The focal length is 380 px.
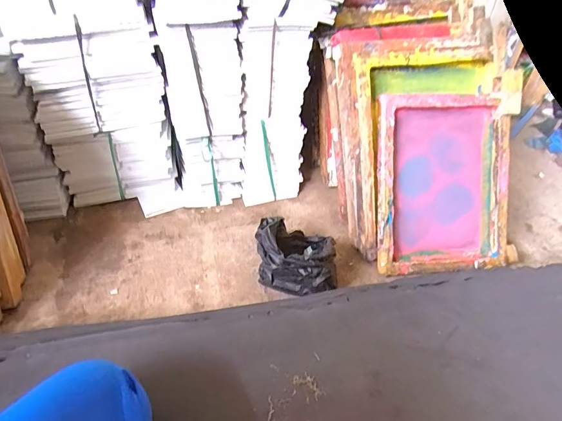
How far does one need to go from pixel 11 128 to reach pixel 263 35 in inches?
22.32

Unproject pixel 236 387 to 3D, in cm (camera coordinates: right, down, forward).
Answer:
(-7.1, 28.1, 59.6)

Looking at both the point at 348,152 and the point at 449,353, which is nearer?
the point at 449,353

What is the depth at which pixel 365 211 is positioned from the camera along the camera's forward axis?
0.838m

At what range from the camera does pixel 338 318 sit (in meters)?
0.671

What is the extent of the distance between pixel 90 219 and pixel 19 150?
22.1 centimetres

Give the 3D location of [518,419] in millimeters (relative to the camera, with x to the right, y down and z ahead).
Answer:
(360, 317, 570)

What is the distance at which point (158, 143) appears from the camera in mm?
938

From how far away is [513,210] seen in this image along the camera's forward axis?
985 millimetres

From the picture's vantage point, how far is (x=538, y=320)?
2.220ft

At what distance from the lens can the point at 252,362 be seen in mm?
624

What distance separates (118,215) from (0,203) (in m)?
0.261

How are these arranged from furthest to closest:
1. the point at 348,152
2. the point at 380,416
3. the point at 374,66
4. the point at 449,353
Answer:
the point at 348,152 → the point at 374,66 → the point at 449,353 → the point at 380,416

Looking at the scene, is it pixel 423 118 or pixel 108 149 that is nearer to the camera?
pixel 423 118

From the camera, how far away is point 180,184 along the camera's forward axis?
3.402ft

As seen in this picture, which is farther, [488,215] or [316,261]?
[488,215]

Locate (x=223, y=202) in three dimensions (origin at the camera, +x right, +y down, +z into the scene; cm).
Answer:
(-15.4, -2.2, 101.7)

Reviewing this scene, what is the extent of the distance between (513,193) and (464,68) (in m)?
0.413

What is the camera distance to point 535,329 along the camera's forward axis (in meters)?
0.666

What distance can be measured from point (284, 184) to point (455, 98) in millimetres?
455

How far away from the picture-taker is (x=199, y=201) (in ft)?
3.291

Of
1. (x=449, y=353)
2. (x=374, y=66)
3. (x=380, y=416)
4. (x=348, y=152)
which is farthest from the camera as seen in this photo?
(x=348, y=152)

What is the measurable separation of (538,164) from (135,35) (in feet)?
3.791
